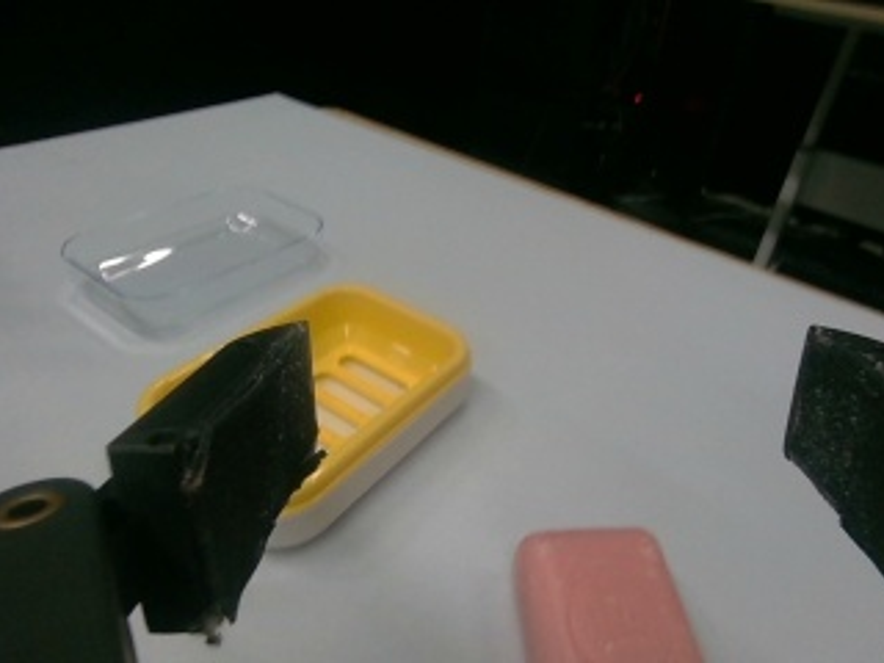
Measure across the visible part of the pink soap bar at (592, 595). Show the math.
Actual size ≈ 5.4 cm
Edges: (517, 595), (678, 595)
Apparent size = 678 - 517 = 161 px
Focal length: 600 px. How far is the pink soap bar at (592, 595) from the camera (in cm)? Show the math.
Depth = focal length × actual size / apparent size = 600 × 5.4 / 161 = 20.1 cm
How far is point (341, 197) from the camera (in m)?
0.490
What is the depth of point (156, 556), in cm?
5.9
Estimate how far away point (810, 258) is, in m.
1.899
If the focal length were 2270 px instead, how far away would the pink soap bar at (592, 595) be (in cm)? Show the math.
Depth = focal length × actual size / apparent size = 2270 × 5.4 / 161 = 76.1 cm
